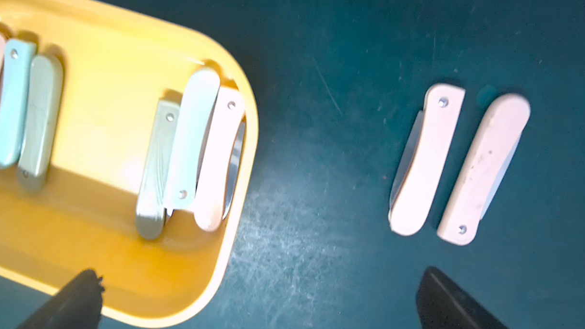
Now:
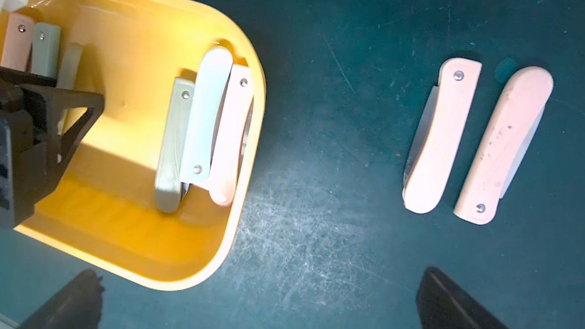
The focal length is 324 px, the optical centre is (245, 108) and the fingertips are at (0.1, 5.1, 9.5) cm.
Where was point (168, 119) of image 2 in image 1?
[151, 142]
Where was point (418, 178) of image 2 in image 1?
[404, 200]
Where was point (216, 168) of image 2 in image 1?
[201, 192]
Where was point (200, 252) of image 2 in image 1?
[187, 281]
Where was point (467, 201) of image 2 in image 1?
[450, 222]
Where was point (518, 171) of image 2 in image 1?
[497, 194]
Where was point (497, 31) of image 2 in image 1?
[479, 59]
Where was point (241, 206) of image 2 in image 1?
[234, 234]
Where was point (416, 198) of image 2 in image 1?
[402, 220]
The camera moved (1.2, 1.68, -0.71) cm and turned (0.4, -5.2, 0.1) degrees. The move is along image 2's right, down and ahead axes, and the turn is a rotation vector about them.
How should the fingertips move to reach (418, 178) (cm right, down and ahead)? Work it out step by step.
Match in image 1: (404, 200)
Lens distortion: small
With the camera's turn undone = (404, 200) rotated by (-0.4, 5.2, -0.1) degrees = (443, 207)
Shift in y = 207 - 178 = 29 px
Pixels from centre = 207 - 108 = 99 px
Depth = (focal length × move down - pixels from centre × move ahead) / shift = (324 × 1.68 - 99 × (-0.71)) / 29 = (544.32 - (-70.29)) / 29 = 614.61 / 29 = 21.2 cm
Right of the camera ≈ 11.3 cm
Down from the camera ≈ 4.3 cm
Offset = (right, down, depth) - fingertips = (11.3, 4.3, 21.2) - (0.1, 5.1, 9.5) = (11.2, -0.8, 11.7) cm
Between the fingers? no
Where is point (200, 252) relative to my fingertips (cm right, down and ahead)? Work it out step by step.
Match in image 1: (187, 281)
Lens distortion: small
With the camera's turn undone = (187, 281) rotated by (-0.4, 5.2, -0.1) degrees = (217, 282)
Shift in y = 282 - 252 = 30 px
Pixels from centre = 282 - 108 = 174 px
Depth = (focal length × move down - pixels from centre × move ahead) / shift = (324 × 1.68 - 174 × (-0.71)) / 30 = (544.32 - (-123.54)) / 30 = 667.86 / 30 = 22.3 cm
Right of the camera ≈ -3.1 cm
Down from the camera ≈ 9.3 cm
Offset = (right, down, depth) - fingertips = (-3.1, 9.3, 22.3) - (0.1, 5.1, 9.5) = (-3.2, 4.2, 12.8) cm
Between the fingers? no
